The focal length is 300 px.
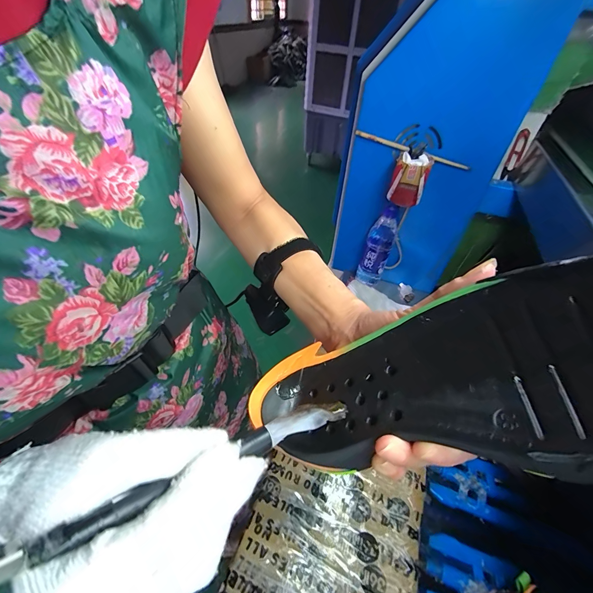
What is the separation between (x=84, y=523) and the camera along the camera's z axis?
0.13 metres

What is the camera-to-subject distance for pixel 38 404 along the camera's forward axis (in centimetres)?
18.0

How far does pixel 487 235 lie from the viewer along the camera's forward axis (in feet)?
2.19

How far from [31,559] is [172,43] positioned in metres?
0.28

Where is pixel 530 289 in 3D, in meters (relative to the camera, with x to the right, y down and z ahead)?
(0.119, -0.004, 0.152)

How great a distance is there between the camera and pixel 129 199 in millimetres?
175

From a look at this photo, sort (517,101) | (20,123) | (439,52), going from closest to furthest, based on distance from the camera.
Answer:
(20,123) < (517,101) < (439,52)

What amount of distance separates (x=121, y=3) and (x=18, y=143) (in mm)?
92

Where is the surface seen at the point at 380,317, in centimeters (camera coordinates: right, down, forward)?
(6.4, 1.6, 22.4)

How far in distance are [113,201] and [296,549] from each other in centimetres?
48.2

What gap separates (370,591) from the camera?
386 millimetres

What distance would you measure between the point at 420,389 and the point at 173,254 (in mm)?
191

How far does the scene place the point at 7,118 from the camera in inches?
5.11

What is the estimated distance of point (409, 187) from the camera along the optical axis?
0.57 metres

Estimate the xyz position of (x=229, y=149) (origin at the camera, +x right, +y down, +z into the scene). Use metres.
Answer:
(-0.064, -0.141, 0.285)

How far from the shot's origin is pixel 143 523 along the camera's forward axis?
13.2cm

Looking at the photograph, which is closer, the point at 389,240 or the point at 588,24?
the point at 588,24

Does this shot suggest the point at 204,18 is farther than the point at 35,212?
Yes

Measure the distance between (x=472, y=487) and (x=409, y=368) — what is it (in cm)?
48.0

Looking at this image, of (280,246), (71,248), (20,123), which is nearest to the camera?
(20,123)

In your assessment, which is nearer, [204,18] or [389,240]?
[204,18]

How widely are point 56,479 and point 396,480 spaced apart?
482 millimetres

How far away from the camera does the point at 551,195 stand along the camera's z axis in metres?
0.44
